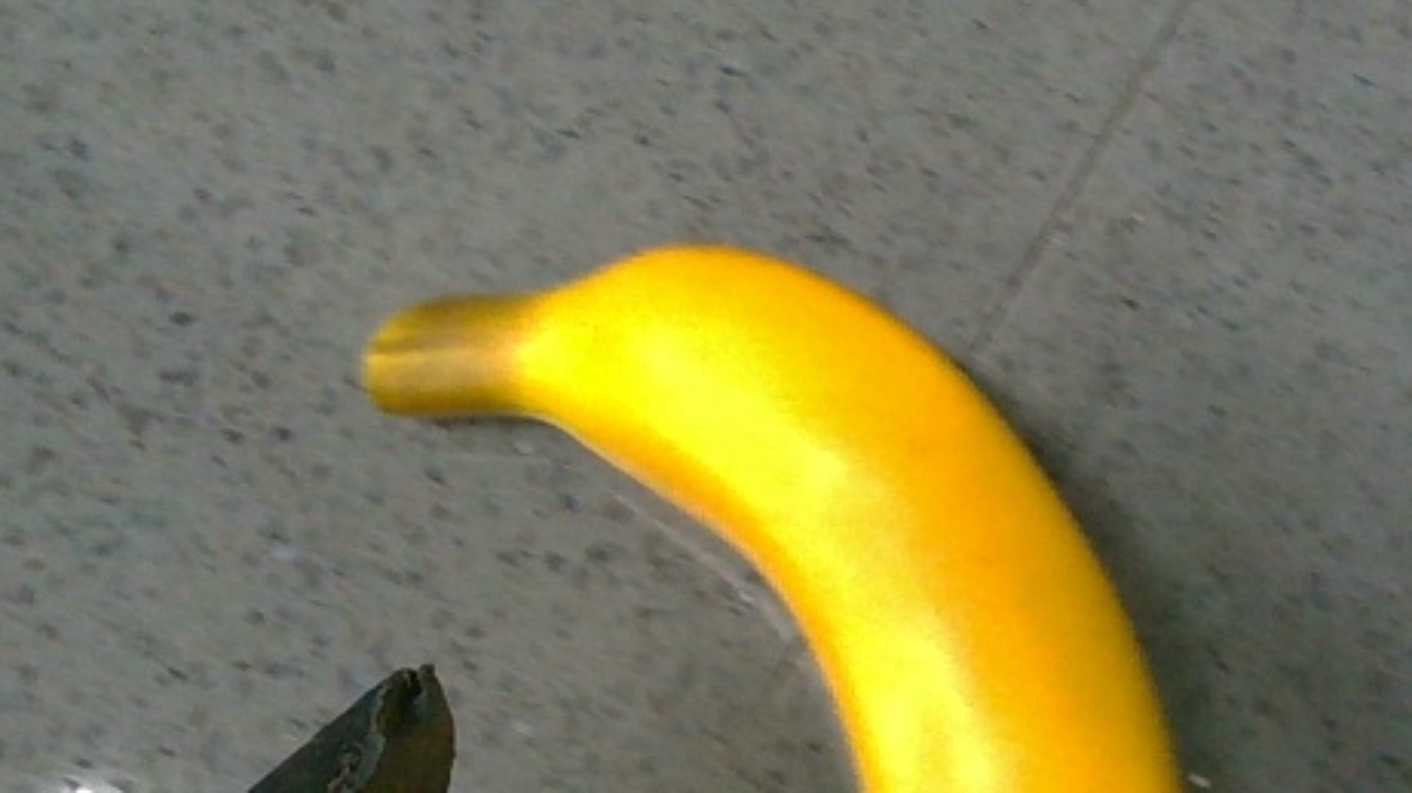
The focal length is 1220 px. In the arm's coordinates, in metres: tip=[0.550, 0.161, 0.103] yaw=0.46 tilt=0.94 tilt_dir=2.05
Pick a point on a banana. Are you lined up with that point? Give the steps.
Banana: at (755, 390)
Spot straight below the gripper: (886, 753)
Offset right in the picture ≈ -0.015 m
Offset up in the picture ≈ 0.042 m
Picture right, in the arm's axes = (cos(yaw), sin(yaw)) = (cos(0.46), sin(0.46)) = (0.896, 0.444)
Picture up, in the arm's axes = (-sin(yaw), cos(yaw)) = (-0.444, 0.896)
Move = offset right × picture right + offset up × picture up = -0.015 × (0.896, 0.444) + 0.042 × (-0.444, 0.896) = (-0.032, 0.031) m
Target = tip + move = (0.550, 0.161) + (-0.032, 0.031) = (0.518, 0.192) m
Distance to move = √((-0.032)² + 0.031²) = 0.045 m
Lined up (within 0.02 m)? 0.045 ≥ 0.02, so no
